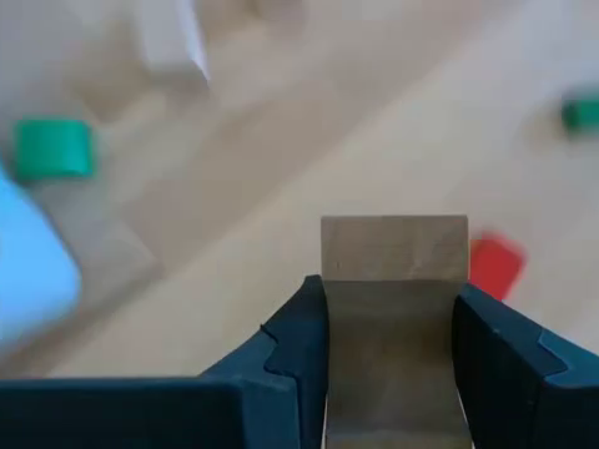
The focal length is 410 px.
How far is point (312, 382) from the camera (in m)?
0.073
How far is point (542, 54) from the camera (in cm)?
28.9
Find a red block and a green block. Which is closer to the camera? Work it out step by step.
Red block: pixel (496, 255), depth ≈ 26.5 cm
Green block: pixel (55, 151), depth ≈ 22.0 cm
Comparison: 22.0 < 26.5
Answer: green block
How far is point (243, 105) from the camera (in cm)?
25.4
